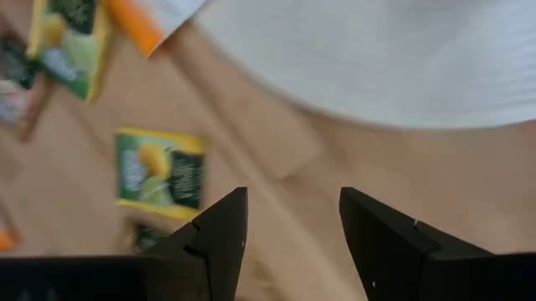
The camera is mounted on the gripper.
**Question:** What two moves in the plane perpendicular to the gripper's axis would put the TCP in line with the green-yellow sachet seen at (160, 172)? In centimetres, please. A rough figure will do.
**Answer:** Go 10 centimetres to the left and 3 centimetres down.

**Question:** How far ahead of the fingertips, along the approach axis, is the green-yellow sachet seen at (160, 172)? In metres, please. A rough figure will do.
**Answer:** 0.09 metres ahead.

